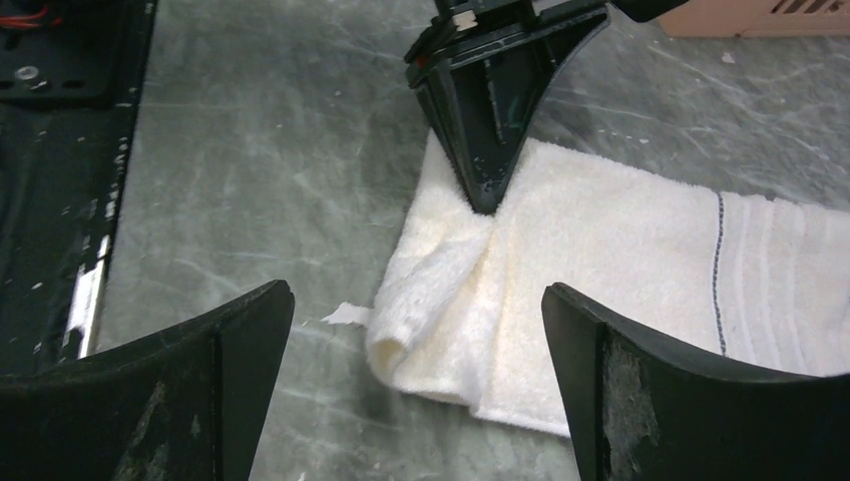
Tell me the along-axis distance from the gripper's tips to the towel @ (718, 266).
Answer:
6.4 cm
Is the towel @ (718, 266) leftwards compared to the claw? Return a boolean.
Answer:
False
